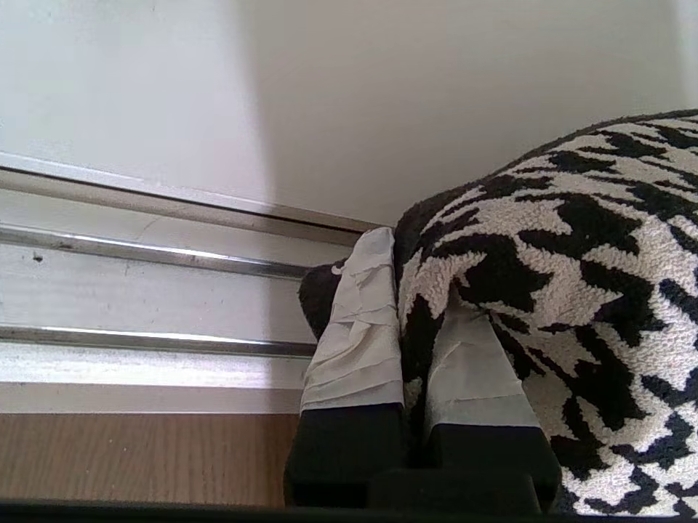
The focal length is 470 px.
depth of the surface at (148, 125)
227 millimetres

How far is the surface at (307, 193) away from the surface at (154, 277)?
92 millimetres

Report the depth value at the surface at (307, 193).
266 millimetres

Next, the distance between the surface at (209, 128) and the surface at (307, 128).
54 millimetres

